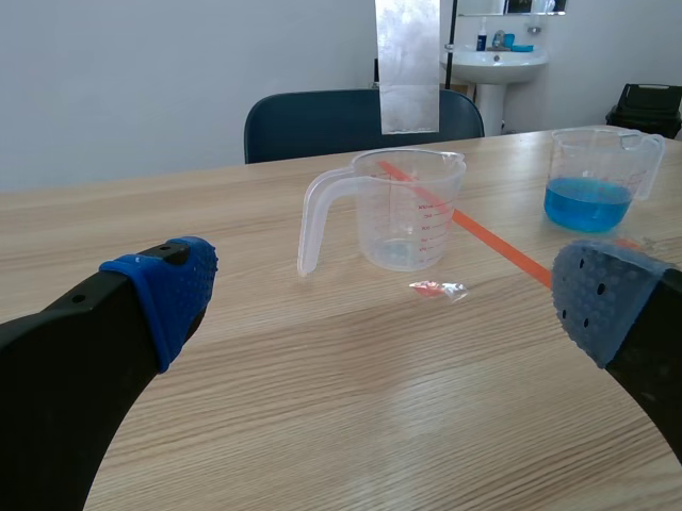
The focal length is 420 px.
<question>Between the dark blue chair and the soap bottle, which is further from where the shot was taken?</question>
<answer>soap bottle</answer>
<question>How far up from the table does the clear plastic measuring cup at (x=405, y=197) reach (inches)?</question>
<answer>3.5</answer>
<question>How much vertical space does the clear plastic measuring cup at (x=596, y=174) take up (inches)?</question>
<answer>3.3</answer>
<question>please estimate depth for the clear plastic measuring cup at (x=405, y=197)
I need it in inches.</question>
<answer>12.2</answer>
